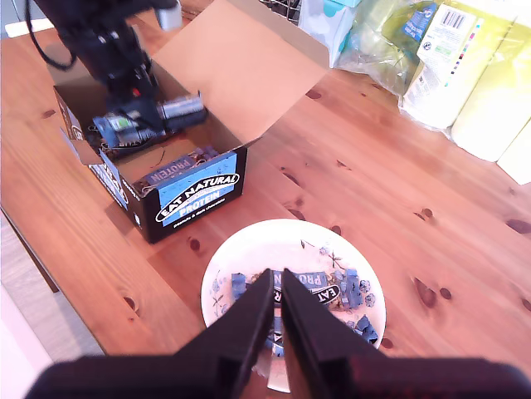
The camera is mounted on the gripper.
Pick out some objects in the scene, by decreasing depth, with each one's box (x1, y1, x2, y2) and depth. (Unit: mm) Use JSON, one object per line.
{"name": "light blue package", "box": [299, 0, 361, 67], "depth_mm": 732}
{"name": "cardboard snack box", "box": [50, 0, 328, 243], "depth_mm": 504}
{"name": "white plate", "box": [201, 219, 386, 392], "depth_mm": 464}

